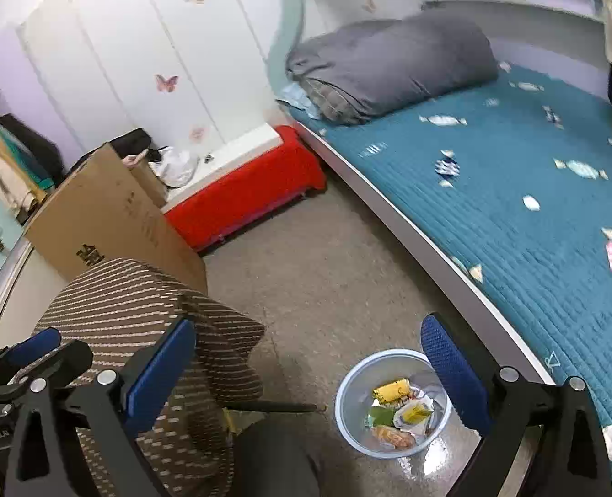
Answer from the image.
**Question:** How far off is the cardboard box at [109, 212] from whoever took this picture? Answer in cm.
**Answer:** 81.5 cm.

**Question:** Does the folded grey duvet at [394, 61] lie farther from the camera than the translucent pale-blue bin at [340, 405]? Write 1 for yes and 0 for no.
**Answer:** 1

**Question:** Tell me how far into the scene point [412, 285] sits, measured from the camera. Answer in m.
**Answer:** 0.940 m.

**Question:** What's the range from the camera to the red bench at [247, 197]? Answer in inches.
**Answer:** 52.7 in.

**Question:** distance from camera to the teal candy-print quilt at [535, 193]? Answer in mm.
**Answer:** 475 mm.

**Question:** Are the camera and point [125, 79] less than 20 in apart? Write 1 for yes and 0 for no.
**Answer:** 0

